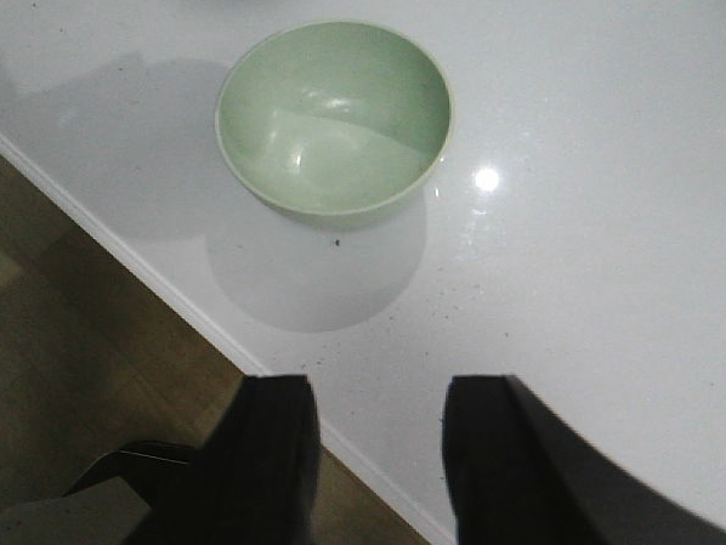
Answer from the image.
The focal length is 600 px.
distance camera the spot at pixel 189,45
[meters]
Around 0.431 m
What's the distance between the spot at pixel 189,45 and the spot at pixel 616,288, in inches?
Around 13.1 in
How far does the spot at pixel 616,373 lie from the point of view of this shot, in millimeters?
Around 330 mm
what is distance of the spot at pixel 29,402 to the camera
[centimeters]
Around 107.7 cm
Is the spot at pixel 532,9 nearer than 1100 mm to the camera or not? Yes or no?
Yes
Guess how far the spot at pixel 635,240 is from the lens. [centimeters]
Around 36.1 cm
